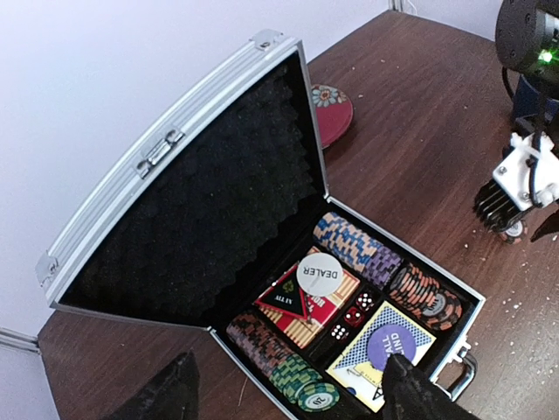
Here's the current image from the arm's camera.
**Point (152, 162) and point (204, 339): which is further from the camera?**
Point (204, 339).

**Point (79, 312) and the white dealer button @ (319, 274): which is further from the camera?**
The white dealer button @ (319, 274).

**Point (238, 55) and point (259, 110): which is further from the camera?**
Point (259, 110).

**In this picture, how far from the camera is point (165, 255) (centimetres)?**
Roughly 19.5 cm.

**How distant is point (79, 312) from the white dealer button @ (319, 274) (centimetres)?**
Roughly 22.1 cm.

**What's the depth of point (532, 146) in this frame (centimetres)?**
Roughly 15.9 cm.

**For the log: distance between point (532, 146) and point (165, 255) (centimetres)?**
Roughly 27.9 cm.

